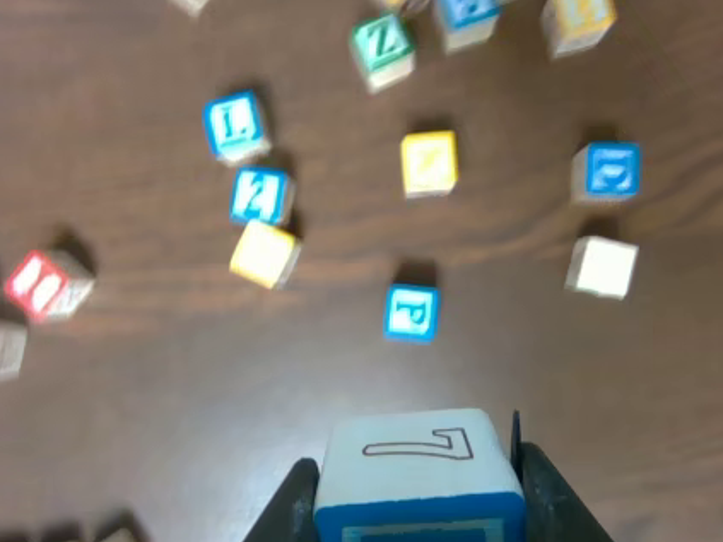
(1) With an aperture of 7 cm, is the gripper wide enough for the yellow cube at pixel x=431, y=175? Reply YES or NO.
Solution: YES
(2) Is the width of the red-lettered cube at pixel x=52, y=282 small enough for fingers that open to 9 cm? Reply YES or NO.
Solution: YES
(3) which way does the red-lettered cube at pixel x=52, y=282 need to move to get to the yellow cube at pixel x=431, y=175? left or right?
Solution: right
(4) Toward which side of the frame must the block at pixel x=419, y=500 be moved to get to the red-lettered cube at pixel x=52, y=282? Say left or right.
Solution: left
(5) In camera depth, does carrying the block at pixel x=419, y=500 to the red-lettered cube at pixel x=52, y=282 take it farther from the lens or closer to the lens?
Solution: farther
